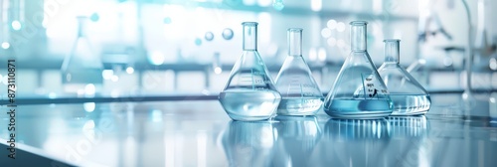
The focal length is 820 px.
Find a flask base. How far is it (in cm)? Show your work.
Position in the image: (360, 114)
Edges: (326, 113), (391, 112)
Size in the image = √((391 − 326)² + (113 − 112)²) = 65 px
Real size ≈ 11.7 cm
Depth = focal length × real size / size in the image = 820 × 11.7 / 65 = 147.6 cm
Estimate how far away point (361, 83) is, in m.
1.50
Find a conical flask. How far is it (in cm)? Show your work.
Position in the image: (249, 83)
Edges: (249, 22), (249, 120)
Size in the image = 120 − 22 = 98 px
Real size ≈ 17.7 cm
Depth = focal length × real size / size in the image = 820 × 17.7 / 98 = 148.1 cm
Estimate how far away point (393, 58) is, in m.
1.63
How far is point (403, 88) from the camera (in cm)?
157.5
